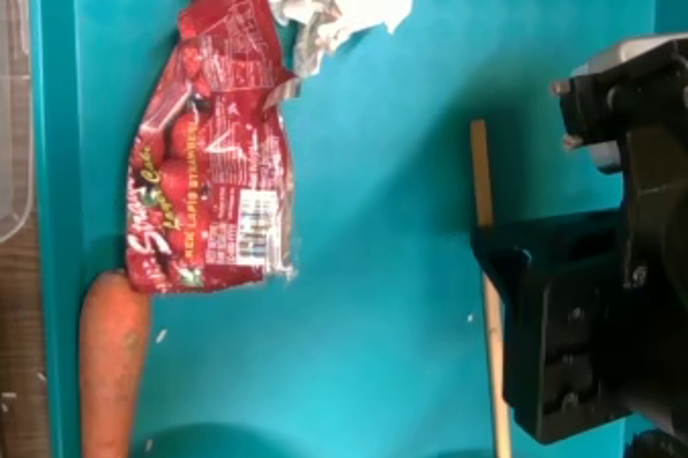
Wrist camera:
If the snack wrapper at pixel (210,172) must end up exactly halfway across the photo, which way does it travel, left or right?
=> Right.
If the carrot at pixel (115,310) is the target, is a rightward correction in the camera view the wrong move?
=> Yes.
Is it false that the carrot at pixel (115,310) sits right of the photo's centre?
=> Yes.
